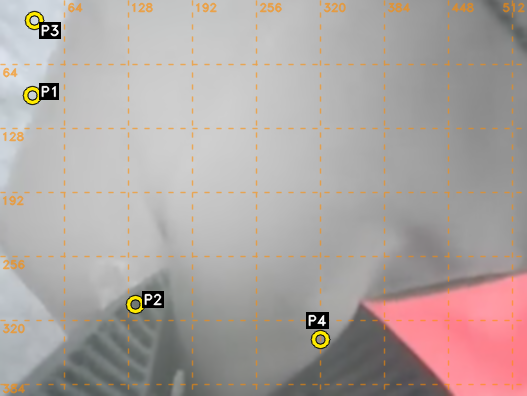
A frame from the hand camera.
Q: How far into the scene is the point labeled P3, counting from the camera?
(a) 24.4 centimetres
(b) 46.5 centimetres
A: a
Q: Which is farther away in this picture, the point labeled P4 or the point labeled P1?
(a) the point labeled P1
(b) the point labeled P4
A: a
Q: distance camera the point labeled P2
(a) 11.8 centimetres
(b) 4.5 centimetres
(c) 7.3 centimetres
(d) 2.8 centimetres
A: a
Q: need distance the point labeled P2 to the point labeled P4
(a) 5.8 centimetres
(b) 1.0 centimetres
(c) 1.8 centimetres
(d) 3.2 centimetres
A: d
